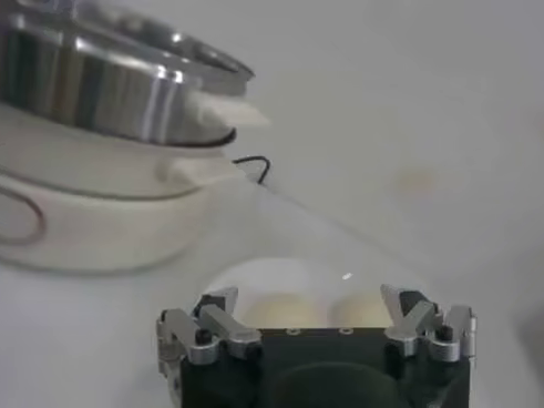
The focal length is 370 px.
**farther from camera: pixel (378, 262) or pixel (37, 312)? Return JSON.**
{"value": "pixel (378, 262)"}

**What depth would a depth sensor at the camera report for pixel (229, 28) in inches? Return JSON.**
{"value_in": 28.1}

**is the camera less than 50 inches away from pixel (317, 271)
Return JSON.**
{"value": true}

**Distance of pixel (449, 130) from the lens in inches? Return JSON.**
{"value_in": 22.4}

**For the log: distance between pixel (449, 130) and pixel (468, 109) in inches? Return JSON.**
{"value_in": 1.6}

**Which lies at the greater depth: pixel (229, 122) or pixel (468, 109)? Return JSON.**
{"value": "pixel (468, 109)"}

